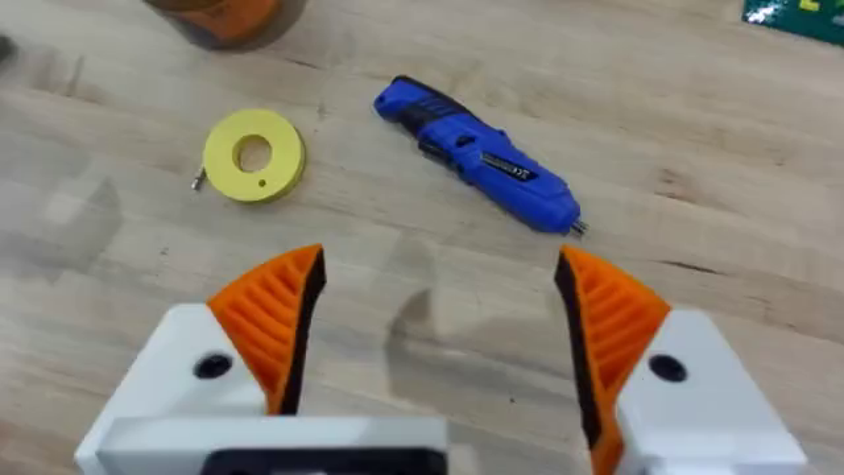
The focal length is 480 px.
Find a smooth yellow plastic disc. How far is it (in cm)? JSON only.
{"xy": [251, 186], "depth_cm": 43.6}
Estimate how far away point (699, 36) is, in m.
0.47
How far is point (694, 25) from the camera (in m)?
0.48
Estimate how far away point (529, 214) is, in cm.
41.2
